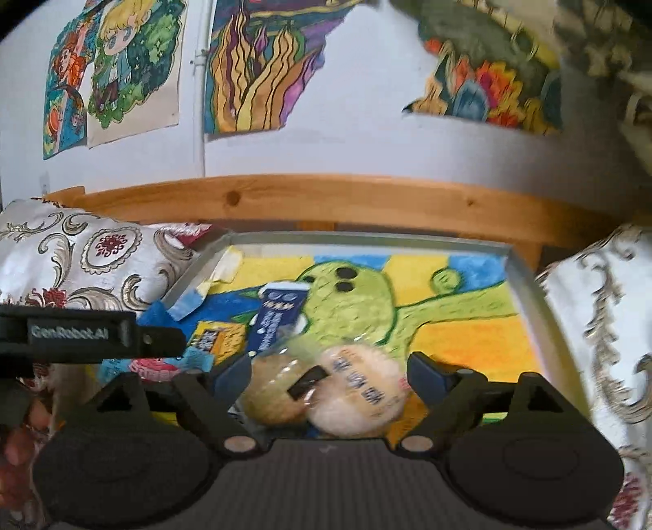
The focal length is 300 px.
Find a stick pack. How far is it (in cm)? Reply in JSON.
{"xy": [277, 322], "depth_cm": 26.1}
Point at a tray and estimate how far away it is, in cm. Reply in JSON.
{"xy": [366, 240], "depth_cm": 34.1}
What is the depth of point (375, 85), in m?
0.331
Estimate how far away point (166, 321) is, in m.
0.258
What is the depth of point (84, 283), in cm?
23.3
